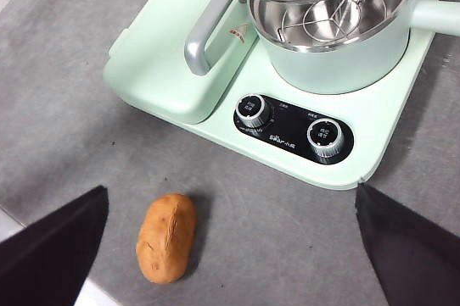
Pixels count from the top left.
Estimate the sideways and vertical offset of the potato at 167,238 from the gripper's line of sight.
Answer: 7cm left and 20cm down.
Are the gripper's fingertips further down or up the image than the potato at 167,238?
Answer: In the image, the gripper's fingertips appear further up.
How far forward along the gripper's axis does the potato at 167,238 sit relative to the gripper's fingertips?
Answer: 22cm or so.
